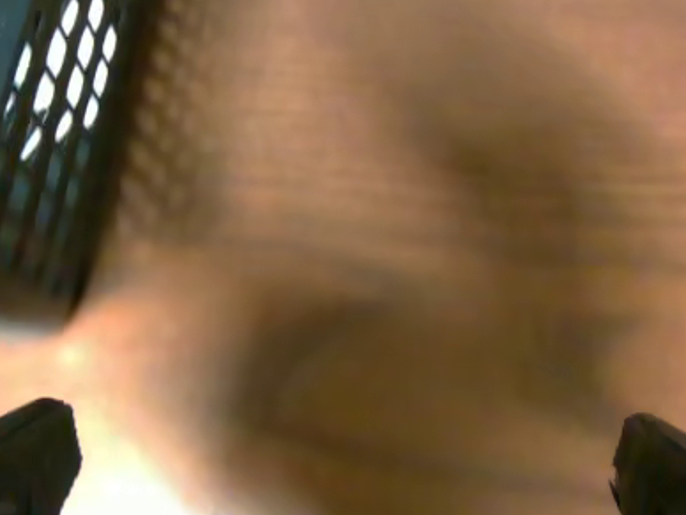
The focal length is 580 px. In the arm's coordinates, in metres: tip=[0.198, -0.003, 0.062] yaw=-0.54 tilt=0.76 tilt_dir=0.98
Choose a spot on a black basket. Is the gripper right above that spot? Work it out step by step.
Black basket: at (46, 137)
Going straight down, the gripper lands at: (329, 445)
Gap right in the image ≈ -0.071 m
Gap up in the image ≈ 0.070 m
Image right, in the arm's axes = (cos(yaw), sin(yaw)) = (cos(-0.54), sin(-0.54)) = (0.858, -0.514)
Image up, in the arm's axes = (-sin(yaw), cos(yaw)) = (0.514, 0.858)
Move = gap right * image right + gap up * image up = -0.071 * (0.858, -0.514) + 0.070 * (0.514, 0.858) = (-0.025, 0.097) m
New position = tip + move = (0.198, -0.003) + (-0.025, 0.097) = (0.173, 0.094) m
Distance to move = sqrt((-0.025)^2 + 0.097^2) = 0.100 m
Lined up (within 0.02 m)? 0.100 >= 0.02, so no
